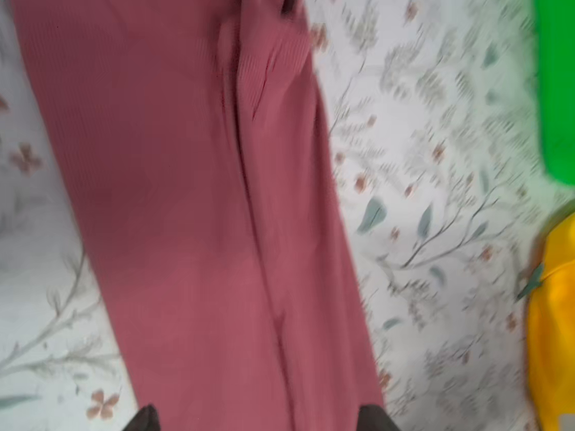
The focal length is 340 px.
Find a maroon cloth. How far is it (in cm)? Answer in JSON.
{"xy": [160, 19], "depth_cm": 17.6}
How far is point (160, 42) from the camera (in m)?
0.176
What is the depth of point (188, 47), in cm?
18.2
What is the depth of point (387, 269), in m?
0.250
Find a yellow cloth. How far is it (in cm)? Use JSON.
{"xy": [571, 299], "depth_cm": 34.0}
